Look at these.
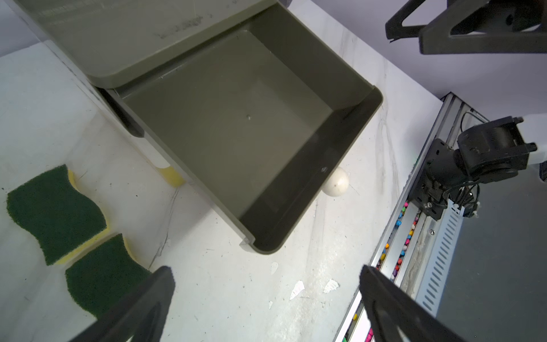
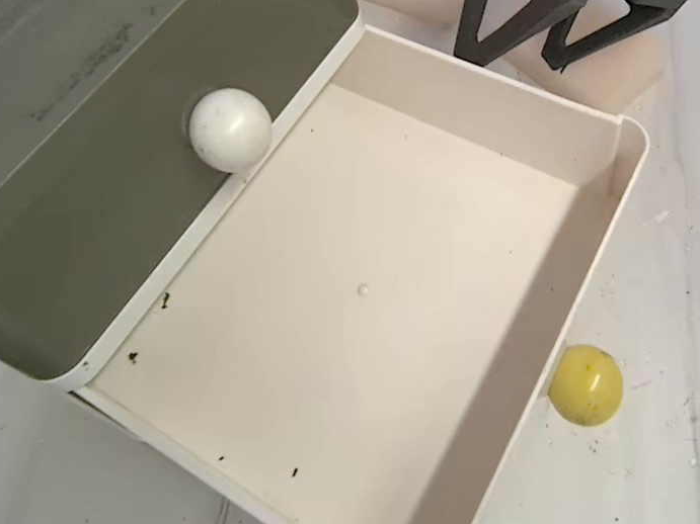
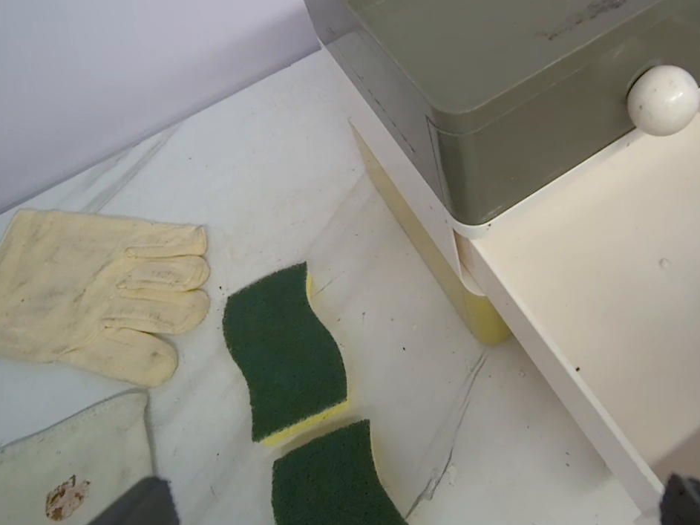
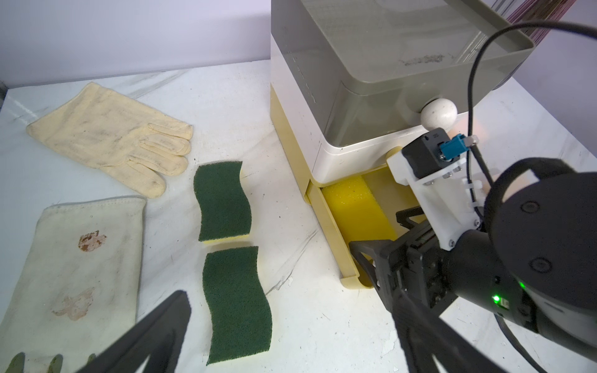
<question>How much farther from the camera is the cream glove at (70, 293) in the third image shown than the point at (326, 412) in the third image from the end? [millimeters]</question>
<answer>176 millimetres</answer>
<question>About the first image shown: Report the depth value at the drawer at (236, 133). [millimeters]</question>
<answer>208 millimetres</answer>
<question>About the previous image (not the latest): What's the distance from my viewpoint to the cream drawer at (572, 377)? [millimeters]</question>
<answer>205 millimetres</answer>
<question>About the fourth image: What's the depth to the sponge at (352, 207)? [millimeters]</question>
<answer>314 millimetres</answer>
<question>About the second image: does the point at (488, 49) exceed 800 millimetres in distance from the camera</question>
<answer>No</answer>
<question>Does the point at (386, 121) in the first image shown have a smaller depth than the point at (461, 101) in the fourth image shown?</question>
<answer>No</answer>
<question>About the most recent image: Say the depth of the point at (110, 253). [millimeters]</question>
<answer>270 millimetres</answer>
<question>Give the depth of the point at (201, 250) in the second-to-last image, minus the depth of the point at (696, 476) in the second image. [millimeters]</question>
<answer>148 millimetres</answer>
